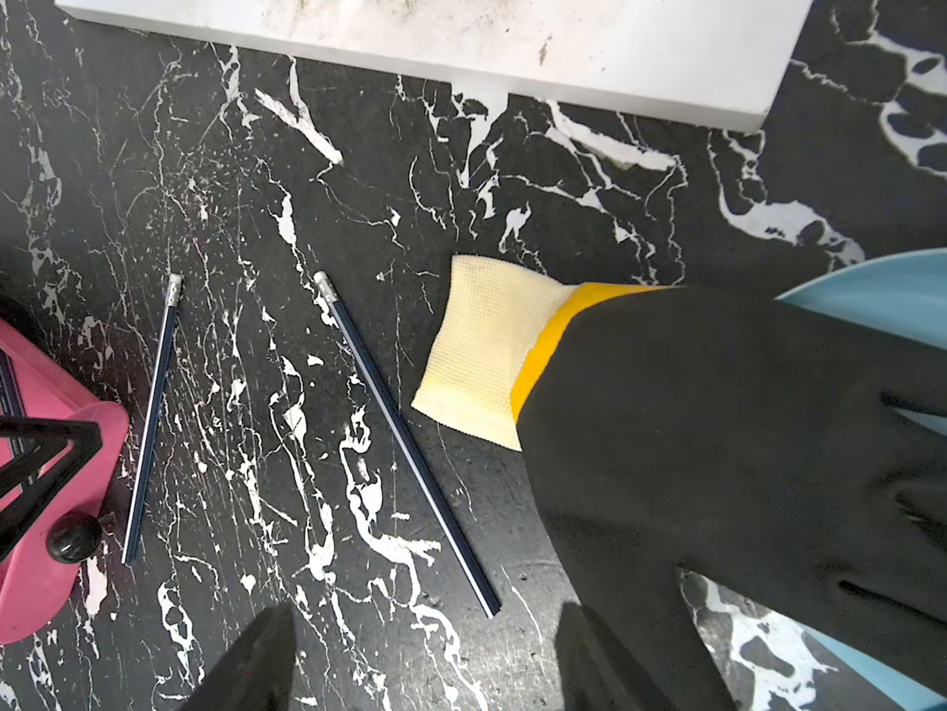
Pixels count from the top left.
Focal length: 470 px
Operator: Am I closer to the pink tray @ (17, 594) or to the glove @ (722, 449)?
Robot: the glove
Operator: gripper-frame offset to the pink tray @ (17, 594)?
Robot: 27.6 cm left, 18.1 cm down, 15.1 cm forward
